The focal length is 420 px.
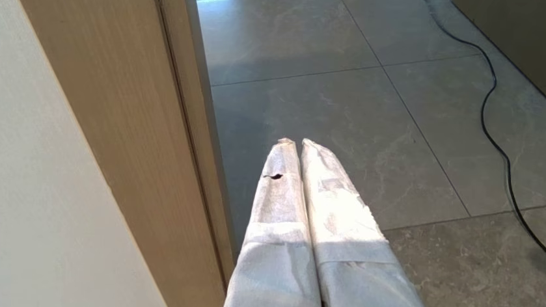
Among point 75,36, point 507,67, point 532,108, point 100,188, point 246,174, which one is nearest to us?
point 75,36

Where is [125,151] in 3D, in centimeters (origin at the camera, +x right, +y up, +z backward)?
(-11.4, 0.1, -32.9)

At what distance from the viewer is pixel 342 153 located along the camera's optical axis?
3.642ft

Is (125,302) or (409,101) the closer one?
(125,302)

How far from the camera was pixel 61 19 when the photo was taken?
0.254 metres

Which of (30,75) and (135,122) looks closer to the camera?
(30,75)

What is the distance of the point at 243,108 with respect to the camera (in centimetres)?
124.4

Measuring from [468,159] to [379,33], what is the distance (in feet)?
2.108

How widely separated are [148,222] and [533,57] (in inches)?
50.67

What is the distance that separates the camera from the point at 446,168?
41.55 inches

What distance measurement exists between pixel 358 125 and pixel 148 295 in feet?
2.709

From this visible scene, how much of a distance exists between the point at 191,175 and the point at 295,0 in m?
1.516

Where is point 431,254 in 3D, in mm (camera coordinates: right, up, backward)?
(327, -211, -879)

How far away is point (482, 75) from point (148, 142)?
1274 mm

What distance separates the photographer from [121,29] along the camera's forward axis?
263mm

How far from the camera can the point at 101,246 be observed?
412 mm

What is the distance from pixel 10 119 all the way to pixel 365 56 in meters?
1.261

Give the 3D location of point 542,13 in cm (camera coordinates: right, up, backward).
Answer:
(74.8, 38.8, -121.9)

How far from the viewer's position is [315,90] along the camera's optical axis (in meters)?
1.299

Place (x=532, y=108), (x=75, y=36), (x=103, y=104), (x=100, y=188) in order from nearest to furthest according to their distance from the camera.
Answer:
1. (x=75, y=36)
2. (x=103, y=104)
3. (x=100, y=188)
4. (x=532, y=108)

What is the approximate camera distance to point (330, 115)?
1211mm

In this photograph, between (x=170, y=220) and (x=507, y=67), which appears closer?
(x=170, y=220)

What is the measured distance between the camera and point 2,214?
1.206 feet
